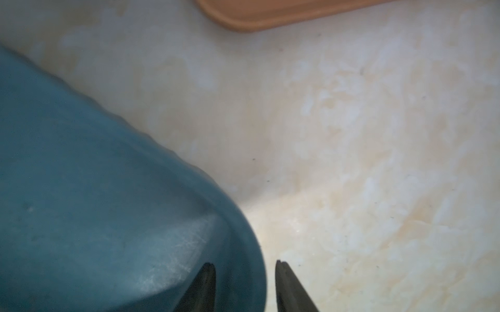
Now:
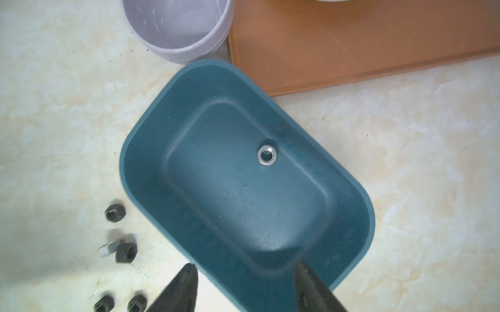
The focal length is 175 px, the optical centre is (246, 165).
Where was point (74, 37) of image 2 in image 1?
out of view
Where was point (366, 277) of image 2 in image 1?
[409, 295]
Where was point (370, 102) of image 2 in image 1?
[433, 38]
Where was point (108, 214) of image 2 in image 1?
out of view
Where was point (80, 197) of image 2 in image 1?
out of view
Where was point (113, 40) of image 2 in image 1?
out of view
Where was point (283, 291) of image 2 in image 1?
out of view
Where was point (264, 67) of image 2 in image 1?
out of view
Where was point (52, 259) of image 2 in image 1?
out of view
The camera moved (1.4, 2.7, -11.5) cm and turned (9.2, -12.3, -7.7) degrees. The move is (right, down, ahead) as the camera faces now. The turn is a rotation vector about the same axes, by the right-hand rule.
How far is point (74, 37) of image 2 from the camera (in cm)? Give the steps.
Same point in image 1: out of view, so can't triangulate
Depth by eye ≈ 24.8 cm
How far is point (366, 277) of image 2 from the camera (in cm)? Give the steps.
Same point in image 1: (409, 295)
Lens distortion: small, but non-square pixels can throw off triangulation
Depth by eye ≈ 22.6 cm
